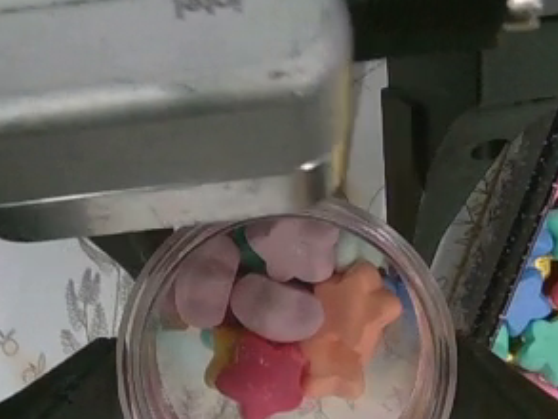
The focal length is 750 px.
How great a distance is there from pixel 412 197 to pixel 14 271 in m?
0.154

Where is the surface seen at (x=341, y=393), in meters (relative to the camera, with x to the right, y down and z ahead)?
(0.016, 0.048, 0.193)

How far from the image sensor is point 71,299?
0.268 meters

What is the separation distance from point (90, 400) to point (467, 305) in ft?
0.498

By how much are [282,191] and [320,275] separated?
0.114 metres

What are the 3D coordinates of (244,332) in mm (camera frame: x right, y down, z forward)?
(-9, 32, 194)

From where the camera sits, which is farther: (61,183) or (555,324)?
(555,324)

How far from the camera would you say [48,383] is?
114 mm

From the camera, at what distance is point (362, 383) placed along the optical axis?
19.2 cm

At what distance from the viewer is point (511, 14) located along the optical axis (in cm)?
6.8

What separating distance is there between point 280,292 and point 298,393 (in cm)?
2.8

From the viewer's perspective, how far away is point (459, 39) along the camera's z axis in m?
0.069

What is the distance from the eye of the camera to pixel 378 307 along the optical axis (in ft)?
0.624

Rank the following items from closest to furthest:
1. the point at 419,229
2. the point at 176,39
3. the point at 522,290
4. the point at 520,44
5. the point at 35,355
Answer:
the point at 176,39 → the point at 520,44 → the point at 419,229 → the point at 522,290 → the point at 35,355

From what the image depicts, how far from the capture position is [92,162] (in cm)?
6.7

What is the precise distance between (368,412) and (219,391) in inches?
1.52

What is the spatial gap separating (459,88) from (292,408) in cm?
9.9

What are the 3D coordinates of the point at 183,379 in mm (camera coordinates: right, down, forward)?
(-23, 41, 179)

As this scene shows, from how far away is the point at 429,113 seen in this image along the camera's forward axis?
0.525 ft

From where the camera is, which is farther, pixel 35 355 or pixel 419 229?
pixel 35 355

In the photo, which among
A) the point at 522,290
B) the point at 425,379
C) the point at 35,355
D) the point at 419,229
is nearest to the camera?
the point at 425,379

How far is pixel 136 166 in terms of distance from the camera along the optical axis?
2.69 inches
